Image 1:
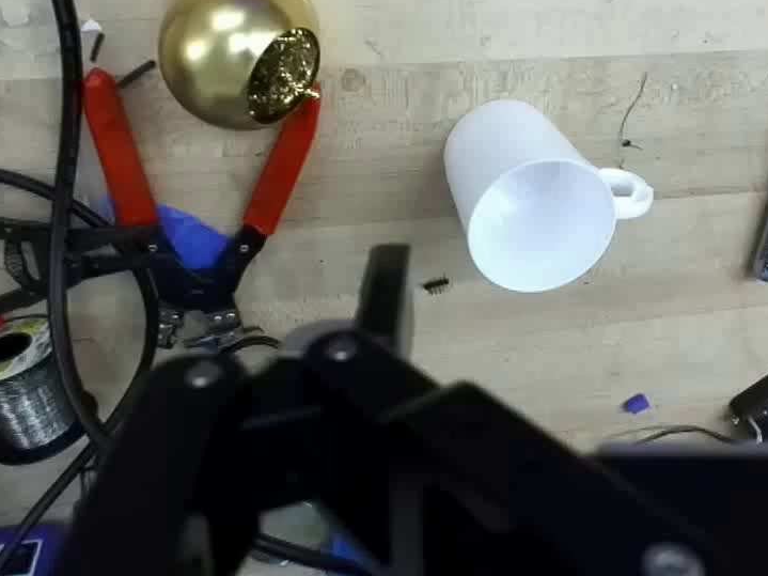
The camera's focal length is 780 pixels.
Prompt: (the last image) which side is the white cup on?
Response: right

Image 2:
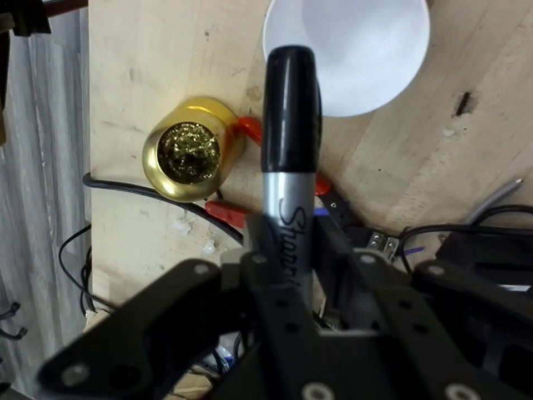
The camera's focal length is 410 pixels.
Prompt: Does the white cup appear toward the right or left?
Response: right

